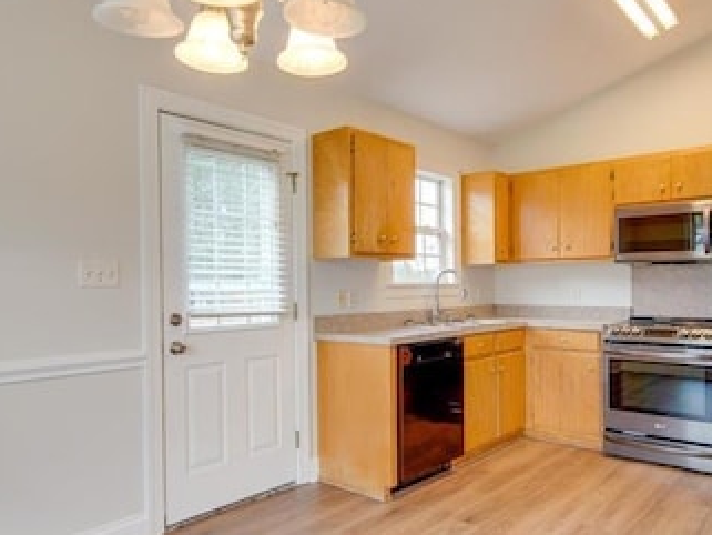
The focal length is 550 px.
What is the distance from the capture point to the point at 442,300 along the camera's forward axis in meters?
4.71

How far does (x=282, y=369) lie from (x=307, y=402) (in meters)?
0.29

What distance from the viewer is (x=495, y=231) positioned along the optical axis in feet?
15.4

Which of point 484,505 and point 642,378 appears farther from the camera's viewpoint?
point 642,378

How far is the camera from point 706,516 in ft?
9.11

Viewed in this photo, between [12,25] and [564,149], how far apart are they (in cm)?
394

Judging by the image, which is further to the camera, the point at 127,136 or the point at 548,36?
the point at 548,36

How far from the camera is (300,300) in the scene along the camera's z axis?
3622 millimetres

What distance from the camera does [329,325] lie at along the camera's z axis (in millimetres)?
3781

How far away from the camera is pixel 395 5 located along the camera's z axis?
3.02 meters

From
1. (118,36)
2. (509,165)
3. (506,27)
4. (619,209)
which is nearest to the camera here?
(118,36)

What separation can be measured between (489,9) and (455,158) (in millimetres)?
1795

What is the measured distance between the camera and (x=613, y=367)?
12.6ft

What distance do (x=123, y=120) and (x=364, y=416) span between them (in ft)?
6.83

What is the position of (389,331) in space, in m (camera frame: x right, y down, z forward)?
(0.26, 0.47, 3.95)

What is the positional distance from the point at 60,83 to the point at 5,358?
1.24m

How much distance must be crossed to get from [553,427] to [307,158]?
277 cm

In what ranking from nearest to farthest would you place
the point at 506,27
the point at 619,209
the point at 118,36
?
the point at 118,36, the point at 506,27, the point at 619,209

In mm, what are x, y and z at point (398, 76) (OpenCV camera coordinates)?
(310, -1278, 3786)

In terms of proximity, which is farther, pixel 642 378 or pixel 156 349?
pixel 642 378

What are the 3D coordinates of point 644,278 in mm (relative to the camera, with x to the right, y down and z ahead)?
(2343, 95, 4275)

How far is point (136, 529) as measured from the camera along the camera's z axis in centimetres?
281

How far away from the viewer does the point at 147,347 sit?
2892mm
